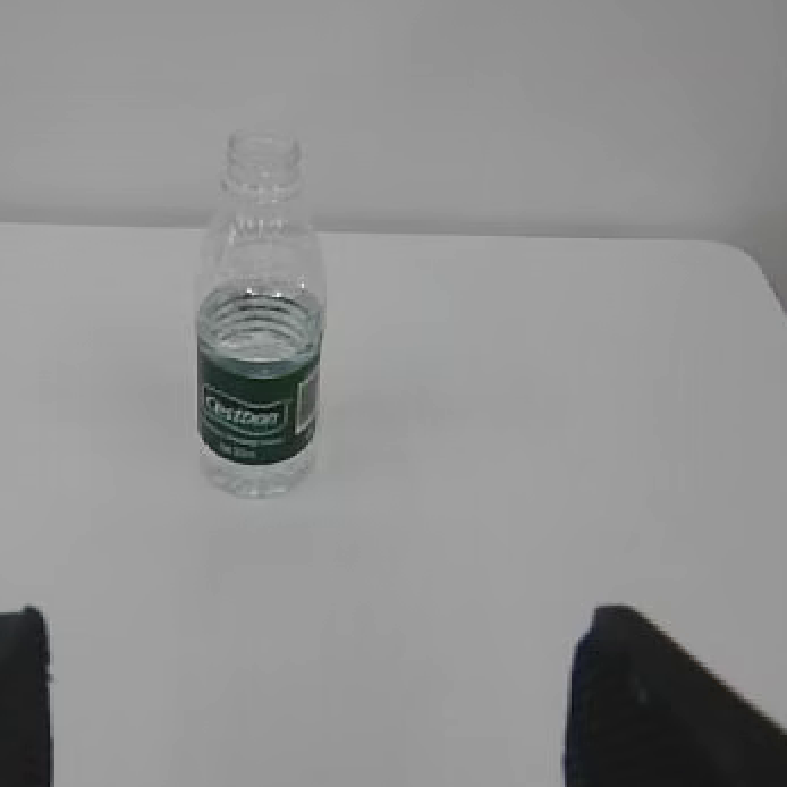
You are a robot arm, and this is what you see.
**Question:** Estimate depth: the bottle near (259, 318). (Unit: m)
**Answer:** Close to 0.482 meters.

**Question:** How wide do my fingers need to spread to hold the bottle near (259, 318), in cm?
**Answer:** I'd estimate 5.7 centimeters.

